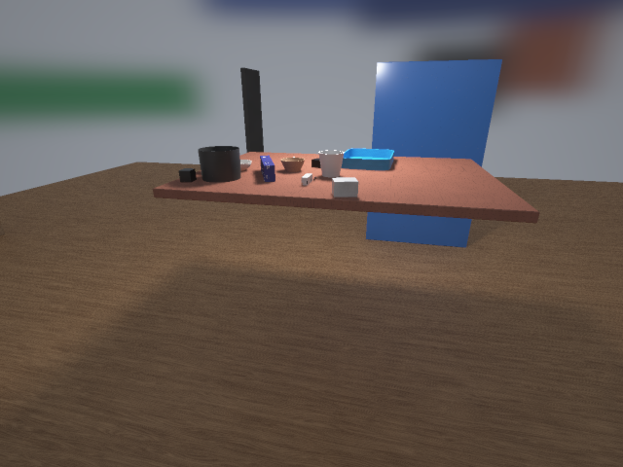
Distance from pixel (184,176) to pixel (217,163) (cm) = 12.2
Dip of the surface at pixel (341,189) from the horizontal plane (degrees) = 90
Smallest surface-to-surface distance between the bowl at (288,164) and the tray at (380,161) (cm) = 14.6
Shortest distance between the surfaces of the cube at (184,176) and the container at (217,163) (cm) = 1.8
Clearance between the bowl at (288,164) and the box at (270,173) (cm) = 3.8
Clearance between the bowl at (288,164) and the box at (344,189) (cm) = 29.4
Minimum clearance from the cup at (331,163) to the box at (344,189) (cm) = 18.8
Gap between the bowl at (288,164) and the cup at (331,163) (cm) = 7.8
